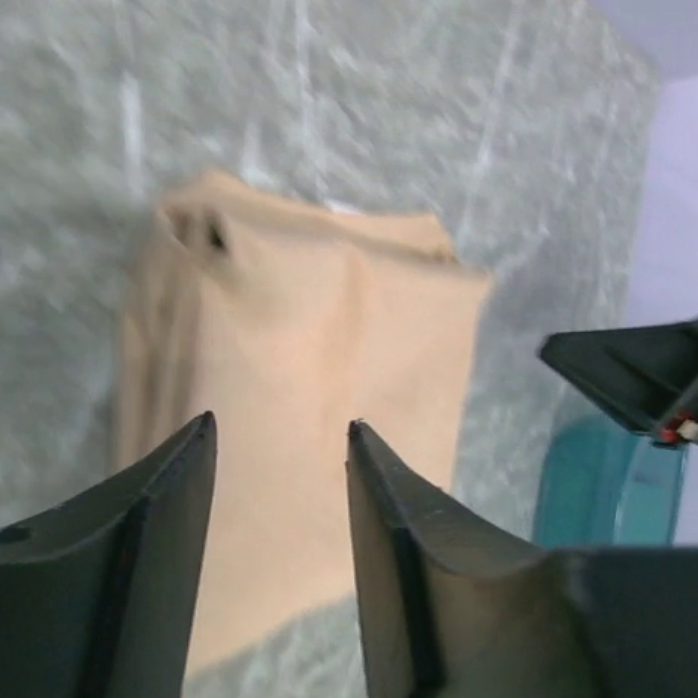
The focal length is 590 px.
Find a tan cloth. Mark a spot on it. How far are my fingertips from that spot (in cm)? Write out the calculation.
Where the fingertips would meet: at (281, 432), depth ~ 14.9 cm
Tan cloth: at (281, 314), depth ~ 26.8 cm
Ahead = object depth - fingertip depth = 26.8 - 14.9 = 11.9 cm
Right of the fingertips ~ -0.4 cm
Down from the fingertips ~ -4.0 cm
Straight-line distance = sqrt(ahead**2 + right**2 + down**2) = sqrt(11.9**2 + (-0.4)**2 + (-4.0)**2) = 12.6 cm
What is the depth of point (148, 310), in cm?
24.2
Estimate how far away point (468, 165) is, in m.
0.405
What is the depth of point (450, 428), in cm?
39.0
